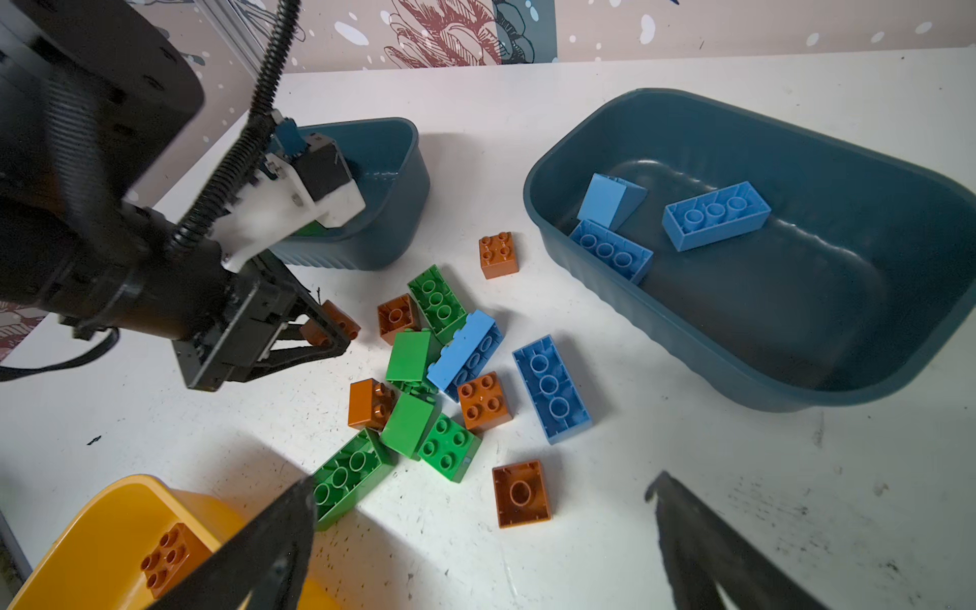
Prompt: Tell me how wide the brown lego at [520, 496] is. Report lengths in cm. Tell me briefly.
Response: Around 3.1cm, I'd say.

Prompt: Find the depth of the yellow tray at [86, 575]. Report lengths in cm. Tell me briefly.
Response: Maybe 24.5cm.

